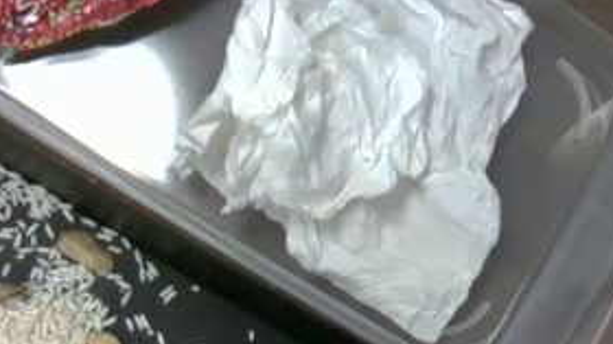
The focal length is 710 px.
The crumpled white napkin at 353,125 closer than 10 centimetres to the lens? No.
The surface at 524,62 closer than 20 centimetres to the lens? No.
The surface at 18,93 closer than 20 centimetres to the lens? No.
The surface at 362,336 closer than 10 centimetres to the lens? No.
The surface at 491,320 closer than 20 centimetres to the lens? No.
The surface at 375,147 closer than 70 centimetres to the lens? Yes.
